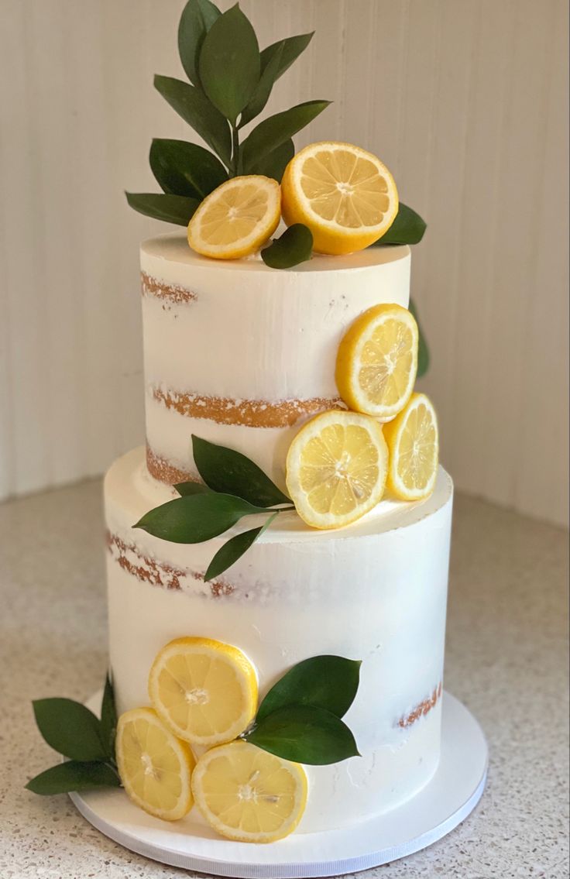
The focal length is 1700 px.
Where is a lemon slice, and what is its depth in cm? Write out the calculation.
Location: (337, 468)
Edges: (317, 527), (355, 412)
Apparent size = √((355 − 317)² + (527 − 412)²) = 121 px
True size ≈ 6.3 cm
Depth = focal length × true size ÷ apparent size = 1700 × 6.3 ÷ 121 = 88.5 cm
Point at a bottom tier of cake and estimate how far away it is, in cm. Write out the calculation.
Location: (300, 623)
Edges: (108, 525), (440, 694)
Apparent size = √((440 − 108)² + (694 − 525)²) = 373 px
True size ≈ 20.2 cm
Depth = focal length × true size ÷ apparent size = 1700 × 20.2 ÷ 373 = 92.1 cm
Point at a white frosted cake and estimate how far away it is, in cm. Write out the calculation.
Location: (293, 568)
Edges: (183, 239), (369, 815)
Apparent size = √((369 − 183)² + (815 − 239)²) = 605 px
True size ≈ 32.1 cm
Depth = focal length × true size ÷ apparent size = 1700 × 32.1 ÷ 605 = 90.2 cm
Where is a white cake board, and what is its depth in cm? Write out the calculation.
Location: (309, 847)
Edges: (94, 826), (481, 791)
Apparent size = √((481 − 94)² + (826 − 791)²) = 389 px
True size ≈ 21.2 cm
Depth = focal length × true size ÷ apparent size = 1700 × 21.2 ÷ 389 = 92.6 cm
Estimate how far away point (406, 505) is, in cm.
93.0
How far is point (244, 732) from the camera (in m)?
0.91
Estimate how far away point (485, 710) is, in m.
1.10
